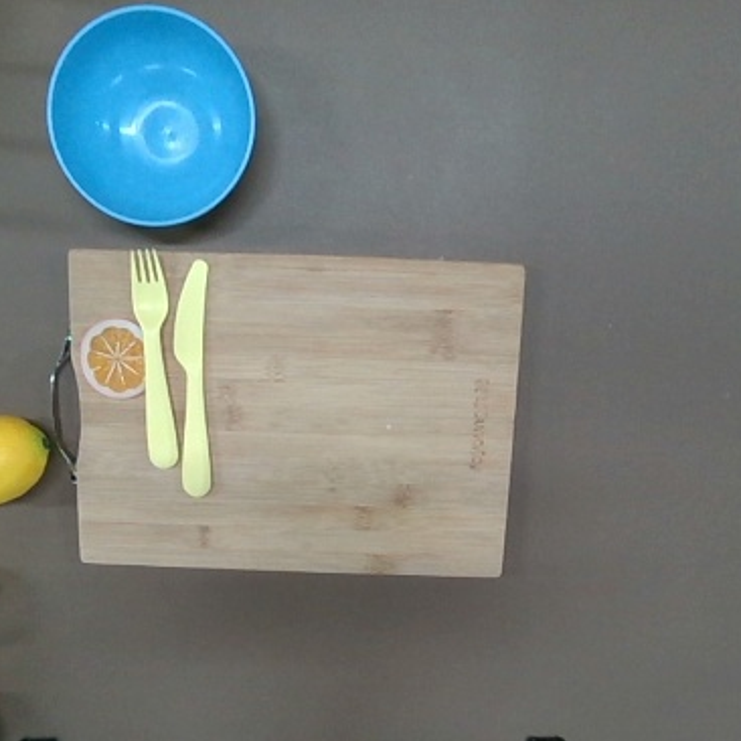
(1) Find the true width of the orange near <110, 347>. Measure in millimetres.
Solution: 46 millimetres
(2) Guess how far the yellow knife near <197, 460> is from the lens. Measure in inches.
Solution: 23.3 inches
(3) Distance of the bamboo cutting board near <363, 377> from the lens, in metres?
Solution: 0.580 metres
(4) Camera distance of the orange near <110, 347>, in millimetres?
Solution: 574 millimetres
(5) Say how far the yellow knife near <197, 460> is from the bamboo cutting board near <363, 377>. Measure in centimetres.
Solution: 13.9 centimetres
